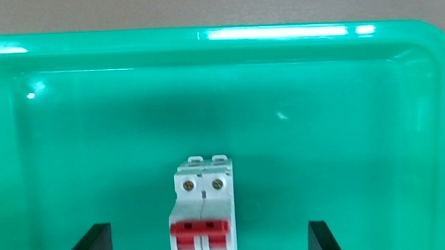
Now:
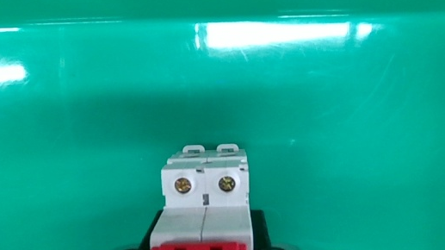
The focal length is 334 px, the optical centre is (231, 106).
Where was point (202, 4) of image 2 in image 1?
[202, 58]
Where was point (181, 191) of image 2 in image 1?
[187, 189]
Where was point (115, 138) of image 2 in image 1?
[140, 150]
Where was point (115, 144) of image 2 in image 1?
[140, 155]
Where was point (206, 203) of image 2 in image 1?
[203, 196]
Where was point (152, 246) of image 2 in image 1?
[170, 223]
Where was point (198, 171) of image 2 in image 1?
[198, 175]
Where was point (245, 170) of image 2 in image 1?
[230, 174]
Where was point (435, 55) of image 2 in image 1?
[371, 90]
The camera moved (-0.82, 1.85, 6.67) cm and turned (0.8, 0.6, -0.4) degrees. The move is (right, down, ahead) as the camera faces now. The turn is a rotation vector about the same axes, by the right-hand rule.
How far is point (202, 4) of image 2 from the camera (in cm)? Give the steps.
Match in image 1: (202, 58)
Lens distortion: small
With the camera's turn undone = (202, 58) rotated by (-0.8, -0.6, 0.4) degrees = (199, 62)
Disparity in y = 62 − 4 = 58 px
Pixels from centre = 62 − 106 = -44 px
Depth = (focal length × move down − pixels from centre × move ahead) / disparity = (334 × 1.85 − (-44) × 6.67) / 58 = (617.9 − (-293.48)) / 58 = 911.38 / 58 = 15.7 cm
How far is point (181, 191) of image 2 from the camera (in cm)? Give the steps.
Match in image 1: (187, 189)
Lens distortion: small
With the camera's turn undone = (187, 189) rotated by (-0.8, -0.6, 0.4) degrees = (183, 194)
Disparity in y = 194 − 191 = 3 px, too small to triangulate
Estimated depth ≈ 13.9 cm
